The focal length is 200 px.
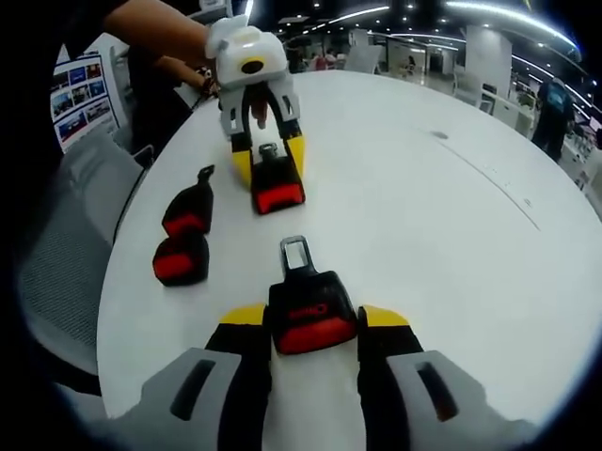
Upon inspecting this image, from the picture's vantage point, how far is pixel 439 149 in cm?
25.3

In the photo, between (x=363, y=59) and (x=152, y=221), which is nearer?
(x=152, y=221)

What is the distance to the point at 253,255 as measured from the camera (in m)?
0.168

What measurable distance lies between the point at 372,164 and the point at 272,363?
0.780ft

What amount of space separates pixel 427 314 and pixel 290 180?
166 mm

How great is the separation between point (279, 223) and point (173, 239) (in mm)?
105

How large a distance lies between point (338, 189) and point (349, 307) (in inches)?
5.34

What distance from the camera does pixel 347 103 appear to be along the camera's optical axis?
1.503ft

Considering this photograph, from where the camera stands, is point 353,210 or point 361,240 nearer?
point 361,240

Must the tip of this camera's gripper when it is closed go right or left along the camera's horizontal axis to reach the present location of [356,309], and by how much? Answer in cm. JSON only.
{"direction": "right", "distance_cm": 3.1}

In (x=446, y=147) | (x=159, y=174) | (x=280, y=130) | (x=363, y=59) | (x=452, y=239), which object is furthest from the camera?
(x=363, y=59)

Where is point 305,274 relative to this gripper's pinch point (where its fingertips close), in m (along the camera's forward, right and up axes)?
(0.010, -0.004, 0.026)

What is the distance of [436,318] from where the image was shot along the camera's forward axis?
4.18 inches

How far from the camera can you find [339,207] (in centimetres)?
19.3

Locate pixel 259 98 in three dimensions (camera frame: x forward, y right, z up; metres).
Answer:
(0.218, -0.061, 0.164)

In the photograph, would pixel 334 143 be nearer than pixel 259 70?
No

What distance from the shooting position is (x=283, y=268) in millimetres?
154

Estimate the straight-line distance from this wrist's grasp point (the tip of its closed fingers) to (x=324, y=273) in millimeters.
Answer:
29

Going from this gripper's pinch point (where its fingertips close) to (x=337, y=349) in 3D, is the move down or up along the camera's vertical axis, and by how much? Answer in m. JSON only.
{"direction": "down", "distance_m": 0.019}

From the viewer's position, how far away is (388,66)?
344.3 cm

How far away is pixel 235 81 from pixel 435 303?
0.270 m

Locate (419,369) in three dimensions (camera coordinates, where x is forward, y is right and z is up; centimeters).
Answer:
(4.8, 4.0, -5.2)

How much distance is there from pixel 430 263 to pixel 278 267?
0.406 feet

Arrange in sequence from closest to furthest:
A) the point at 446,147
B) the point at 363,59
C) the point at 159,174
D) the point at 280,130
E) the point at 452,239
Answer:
the point at 452,239, the point at 280,130, the point at 446,147, the point at 159,174, the point at 363,59

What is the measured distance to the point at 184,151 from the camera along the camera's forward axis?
0.400 metres

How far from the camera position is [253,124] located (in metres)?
0.424

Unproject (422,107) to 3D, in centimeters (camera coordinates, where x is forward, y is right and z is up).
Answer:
(42.6, 33.5, 33.2)
